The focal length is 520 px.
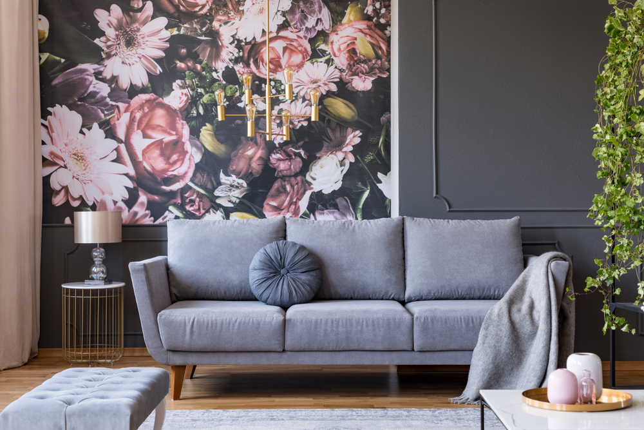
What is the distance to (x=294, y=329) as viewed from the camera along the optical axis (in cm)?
270

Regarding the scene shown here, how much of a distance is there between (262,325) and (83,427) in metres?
1.18

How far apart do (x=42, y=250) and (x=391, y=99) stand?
2685 mm

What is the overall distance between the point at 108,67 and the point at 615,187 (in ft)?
10.8

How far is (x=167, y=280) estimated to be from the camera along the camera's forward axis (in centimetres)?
310

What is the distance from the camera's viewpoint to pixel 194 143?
3.74 meters

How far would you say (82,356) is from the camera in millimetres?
3531

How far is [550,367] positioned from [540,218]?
50.8 inches

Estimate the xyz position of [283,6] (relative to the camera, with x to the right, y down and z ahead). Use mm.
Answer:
(-280, -1494, 3760)

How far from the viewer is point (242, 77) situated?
373 centimetres

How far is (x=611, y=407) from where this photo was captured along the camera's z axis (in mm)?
1490

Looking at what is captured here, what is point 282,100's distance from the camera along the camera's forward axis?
376 centimetres

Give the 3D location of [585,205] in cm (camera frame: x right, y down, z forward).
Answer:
(177, -6, 353)

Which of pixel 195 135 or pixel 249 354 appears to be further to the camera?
pixel 195 135

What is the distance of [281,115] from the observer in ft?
11.9

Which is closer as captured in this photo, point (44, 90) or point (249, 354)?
point (249, 354)

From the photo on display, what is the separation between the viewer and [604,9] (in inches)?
139

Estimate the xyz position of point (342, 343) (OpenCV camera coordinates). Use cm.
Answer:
(10, 66, 269)

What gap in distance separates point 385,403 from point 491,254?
1.10 metres

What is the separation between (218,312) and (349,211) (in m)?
1.38
